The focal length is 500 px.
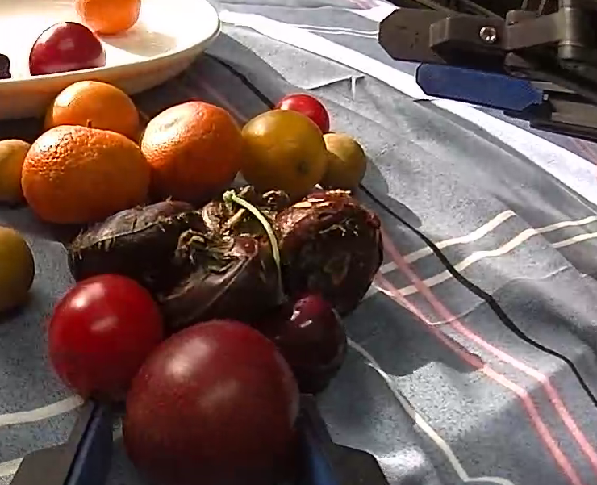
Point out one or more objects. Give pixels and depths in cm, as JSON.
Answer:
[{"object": "dark red plum", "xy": [210, 407], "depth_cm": 9.2}]

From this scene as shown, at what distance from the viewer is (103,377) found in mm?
105

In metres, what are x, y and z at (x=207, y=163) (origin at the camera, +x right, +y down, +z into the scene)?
(-0.032, -0.029, 0.176)

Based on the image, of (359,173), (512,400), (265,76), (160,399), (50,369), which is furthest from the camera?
(265,76)

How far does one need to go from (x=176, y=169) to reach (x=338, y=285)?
0.07 metres

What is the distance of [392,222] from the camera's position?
220 mm

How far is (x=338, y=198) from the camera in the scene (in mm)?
153

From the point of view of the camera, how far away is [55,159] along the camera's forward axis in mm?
142

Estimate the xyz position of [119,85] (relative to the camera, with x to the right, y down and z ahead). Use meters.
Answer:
(-0.078, -0.073, 0.208)

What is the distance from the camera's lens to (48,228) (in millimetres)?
160

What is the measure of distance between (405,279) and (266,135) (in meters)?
0.08

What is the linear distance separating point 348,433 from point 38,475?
79 millimetres

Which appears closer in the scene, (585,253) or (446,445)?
(446,445)

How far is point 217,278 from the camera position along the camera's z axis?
0.409 ft

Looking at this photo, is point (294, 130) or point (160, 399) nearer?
point (160, 399)

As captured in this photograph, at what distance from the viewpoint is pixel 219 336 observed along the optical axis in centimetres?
10.4

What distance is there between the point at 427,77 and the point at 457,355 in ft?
0.42

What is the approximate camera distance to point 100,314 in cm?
11.0
